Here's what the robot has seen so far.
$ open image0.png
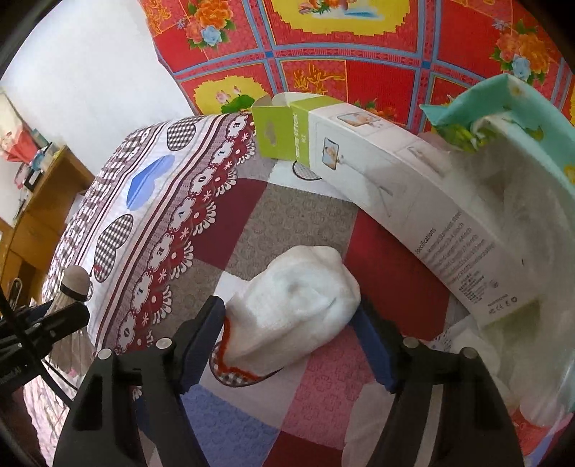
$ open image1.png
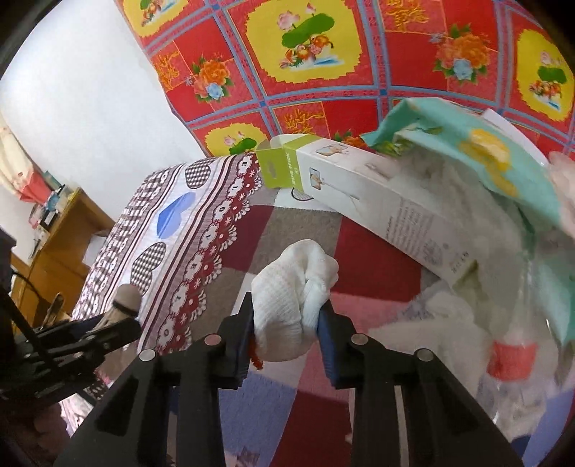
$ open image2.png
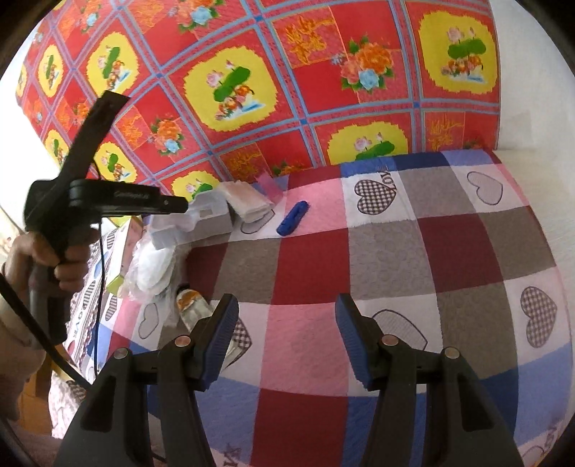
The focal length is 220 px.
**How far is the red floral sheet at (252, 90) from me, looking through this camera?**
about 9 inches

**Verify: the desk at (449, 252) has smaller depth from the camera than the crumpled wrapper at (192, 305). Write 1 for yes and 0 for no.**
1

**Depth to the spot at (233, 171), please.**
about 13 inches

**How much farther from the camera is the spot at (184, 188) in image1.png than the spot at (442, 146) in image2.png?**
4 inches

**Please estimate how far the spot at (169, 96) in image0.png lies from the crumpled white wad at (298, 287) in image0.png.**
about 12 inches

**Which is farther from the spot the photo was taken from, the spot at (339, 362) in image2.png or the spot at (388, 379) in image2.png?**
the spot at (339, 362) in image2.png

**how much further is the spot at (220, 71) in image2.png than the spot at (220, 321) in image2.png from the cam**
about 4 inches

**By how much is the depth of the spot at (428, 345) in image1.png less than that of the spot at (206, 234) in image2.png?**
6 inches

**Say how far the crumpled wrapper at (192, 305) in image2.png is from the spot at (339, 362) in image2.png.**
about 6 inches

